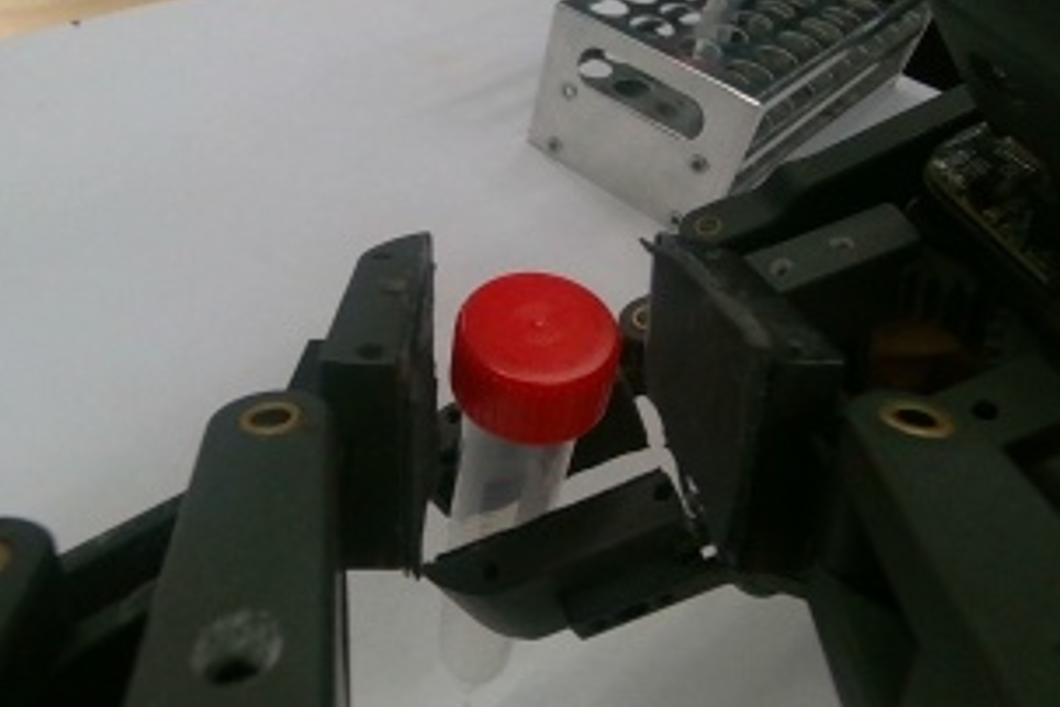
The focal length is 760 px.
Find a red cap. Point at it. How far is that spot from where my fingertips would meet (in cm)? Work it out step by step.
Where the fingertips would meet: pixel (532, 300), depth ≈ 11.2 cm
Red cap: pixel (533, 365), depth ≈ 9.6 cm
Forward = object depth - fingertip depth = 9.6 - 11.2 = -1.6 cm
Right of the fingertips ≈ -0.1 cm
Down from the fingertips ≈ 0.8 cm
Straight-line distance = sqrt(forward^2 + right^2 + down^2) = sqrt((-1.6)^2 + (-0.1)^2 + 0.8^2) = 1.8 cm
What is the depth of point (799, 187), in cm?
13.3
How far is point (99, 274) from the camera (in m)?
0.28
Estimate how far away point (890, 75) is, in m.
0.42
